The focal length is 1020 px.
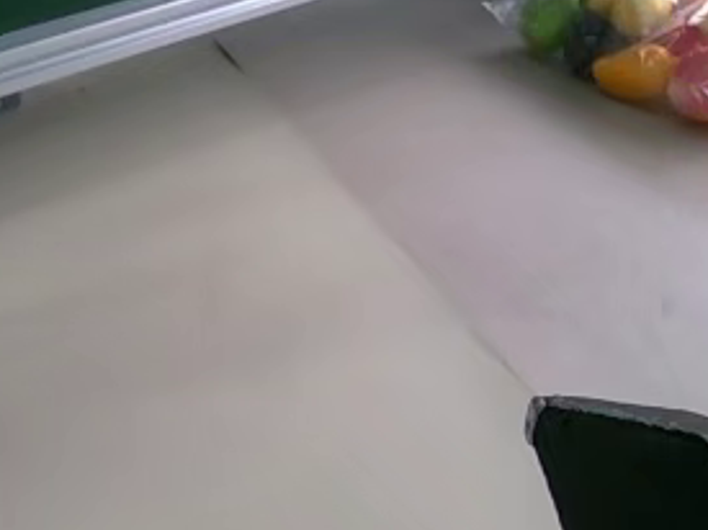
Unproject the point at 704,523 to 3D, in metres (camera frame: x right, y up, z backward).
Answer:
(0.026, -0.019, -0.080)

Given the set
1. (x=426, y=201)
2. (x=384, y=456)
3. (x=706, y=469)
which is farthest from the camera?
(x=426, y=201)

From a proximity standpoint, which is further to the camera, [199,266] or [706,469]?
[199,266]

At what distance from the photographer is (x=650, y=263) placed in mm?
430

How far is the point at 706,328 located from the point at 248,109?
0.229 m

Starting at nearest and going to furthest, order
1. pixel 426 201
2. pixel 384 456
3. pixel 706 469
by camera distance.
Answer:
pixel 706 469 < pixel 384 456 < pixel 426 201

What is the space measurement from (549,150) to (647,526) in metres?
0.418

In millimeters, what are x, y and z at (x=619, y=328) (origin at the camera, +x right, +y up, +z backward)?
(95, -24, -395)

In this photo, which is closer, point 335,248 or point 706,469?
point 706,469

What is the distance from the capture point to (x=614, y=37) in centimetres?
52.9

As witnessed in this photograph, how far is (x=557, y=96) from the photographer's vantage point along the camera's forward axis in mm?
536

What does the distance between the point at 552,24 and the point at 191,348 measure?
282 mm

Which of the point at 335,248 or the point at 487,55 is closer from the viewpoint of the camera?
the point at 335,248

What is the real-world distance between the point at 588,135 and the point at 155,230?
0.213m

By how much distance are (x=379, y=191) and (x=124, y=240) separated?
114 mm

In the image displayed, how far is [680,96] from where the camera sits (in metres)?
0.504

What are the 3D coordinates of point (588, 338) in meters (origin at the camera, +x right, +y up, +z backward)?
(0.083, -0.028, -0.389)

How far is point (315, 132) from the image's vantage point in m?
0.492

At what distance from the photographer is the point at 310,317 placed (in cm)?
38.5

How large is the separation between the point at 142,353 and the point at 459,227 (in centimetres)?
14.9

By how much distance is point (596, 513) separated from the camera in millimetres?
96

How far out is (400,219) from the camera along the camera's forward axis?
1.445ft

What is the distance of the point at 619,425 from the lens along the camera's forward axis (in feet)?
0.302
